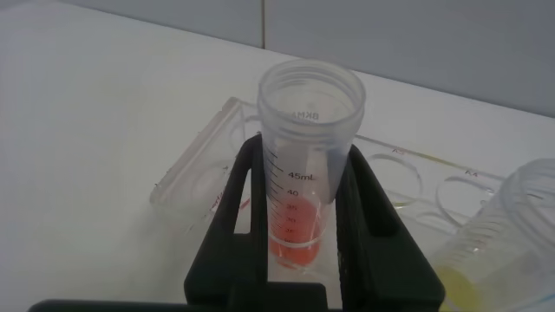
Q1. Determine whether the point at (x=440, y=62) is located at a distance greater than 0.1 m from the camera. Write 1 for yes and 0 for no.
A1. 1

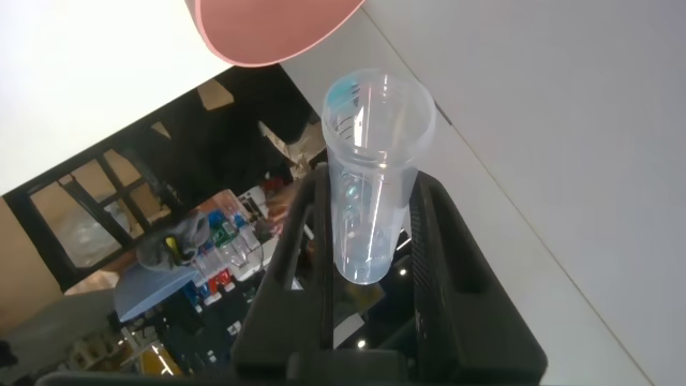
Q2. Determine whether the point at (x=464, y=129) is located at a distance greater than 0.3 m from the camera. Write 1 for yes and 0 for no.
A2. 1

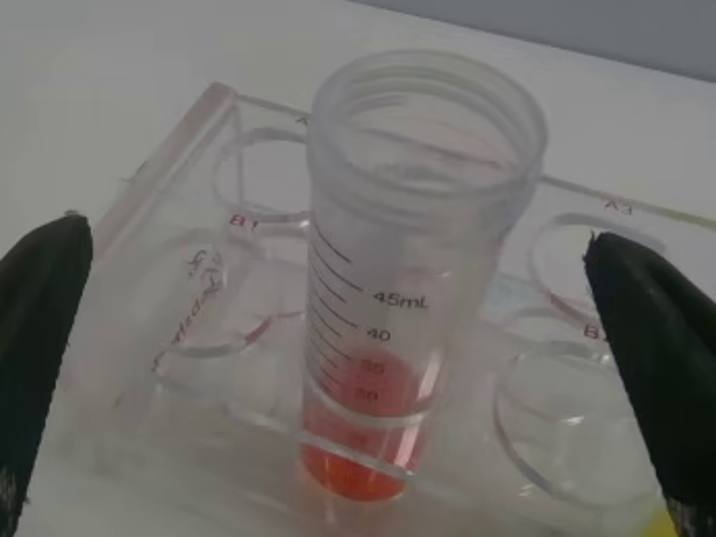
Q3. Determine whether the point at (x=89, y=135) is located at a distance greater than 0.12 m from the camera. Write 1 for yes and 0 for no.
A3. 1

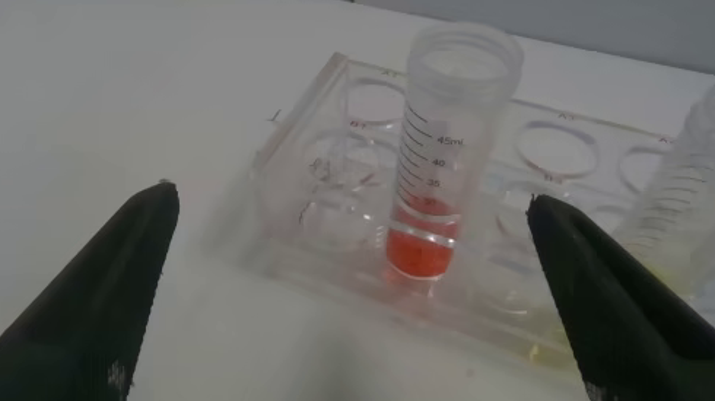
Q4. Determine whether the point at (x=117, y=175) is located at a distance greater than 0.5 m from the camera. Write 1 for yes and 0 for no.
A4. 0

